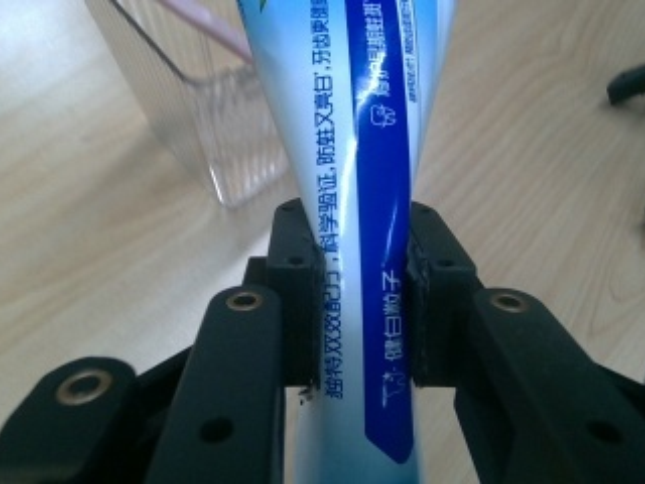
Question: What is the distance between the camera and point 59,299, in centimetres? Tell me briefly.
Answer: From the viewpoint of this photo, point 59,299 is 22 cm away.

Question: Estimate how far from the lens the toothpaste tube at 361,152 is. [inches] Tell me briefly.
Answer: The toothpaste tube at 361,152 has a depth from the camera of 4 in.

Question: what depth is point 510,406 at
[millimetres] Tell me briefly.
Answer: The distance between the lens and point 510,406 is 61 mm.

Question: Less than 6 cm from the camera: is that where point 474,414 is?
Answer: No

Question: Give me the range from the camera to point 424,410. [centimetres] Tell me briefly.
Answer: In camera coordinates, point 424,410 has a depth of 22 cm.

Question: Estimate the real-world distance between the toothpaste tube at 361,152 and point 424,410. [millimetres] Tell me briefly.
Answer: Taking depth into account, the toothpaste tube at 361,152 and point 424,410 are 171 mm apart.

